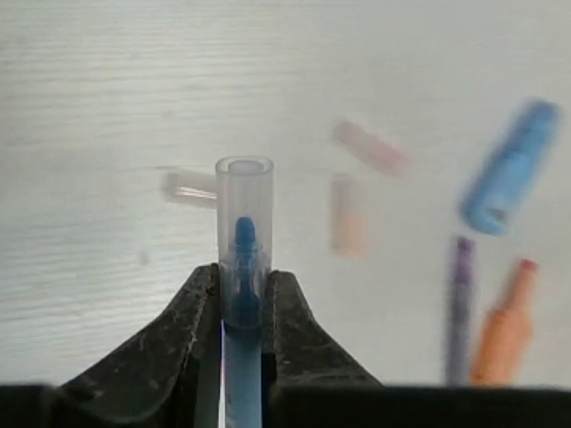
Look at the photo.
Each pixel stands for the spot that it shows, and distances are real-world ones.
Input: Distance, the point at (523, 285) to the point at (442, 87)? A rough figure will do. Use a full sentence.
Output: The direct distance between the point at (523, 285) and the point at (442, 87) works out to 5in.
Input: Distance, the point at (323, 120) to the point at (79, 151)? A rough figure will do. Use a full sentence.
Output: The direct distance between the point at (323, 120) and the point at (79, 151) works out to 5in.
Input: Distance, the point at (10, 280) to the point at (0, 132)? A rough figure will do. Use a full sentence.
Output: The direct distance between the point at (10, 280) and the point at (0, 132) works out to 2in.
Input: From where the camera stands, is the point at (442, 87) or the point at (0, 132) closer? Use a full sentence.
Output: Out of the point at (442, 87) and the point at (0, 132), closest to the camera is the point at (0, 132).
